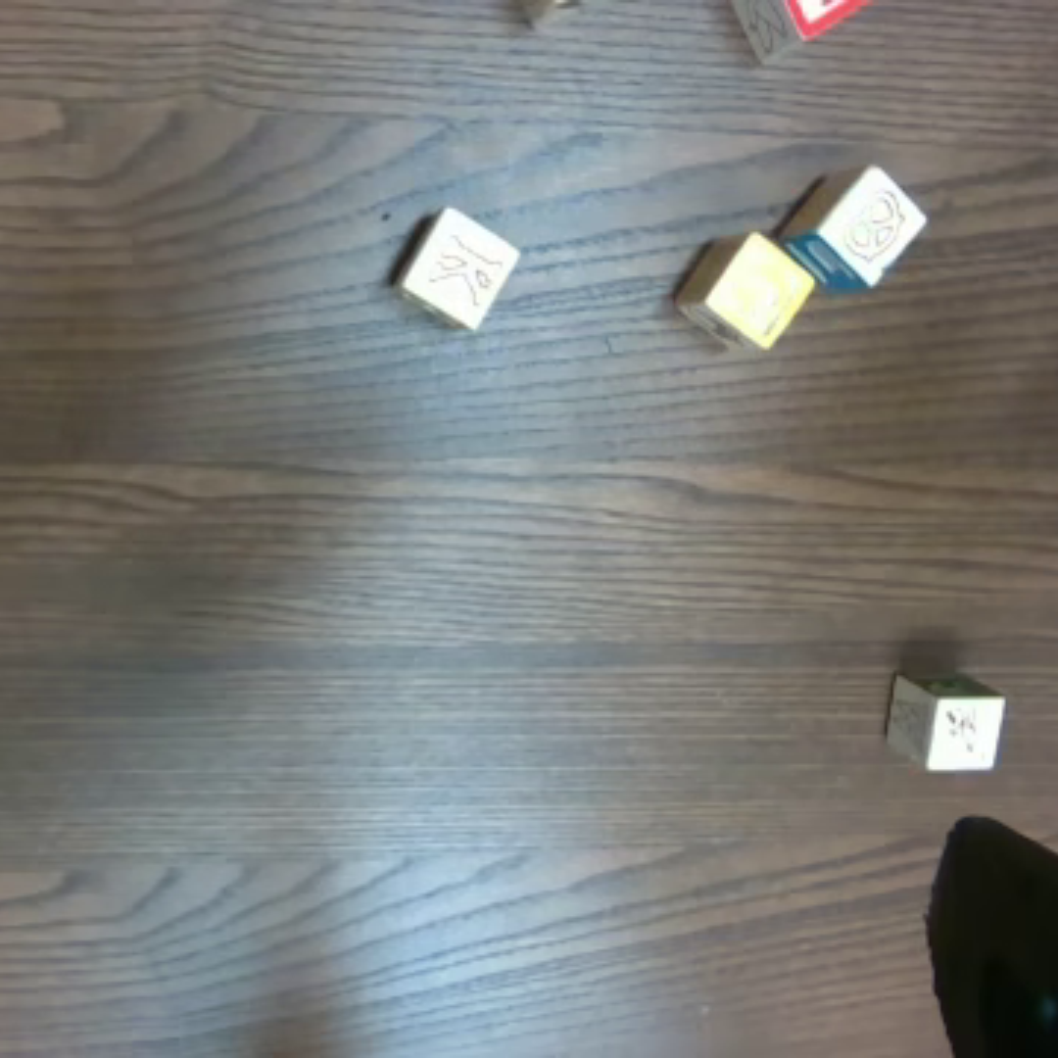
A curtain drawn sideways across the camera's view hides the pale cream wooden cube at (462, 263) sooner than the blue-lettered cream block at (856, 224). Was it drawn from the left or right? left
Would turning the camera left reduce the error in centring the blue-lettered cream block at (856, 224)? no
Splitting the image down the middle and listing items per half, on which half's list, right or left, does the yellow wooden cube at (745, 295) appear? right
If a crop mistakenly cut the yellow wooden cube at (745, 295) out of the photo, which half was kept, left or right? left
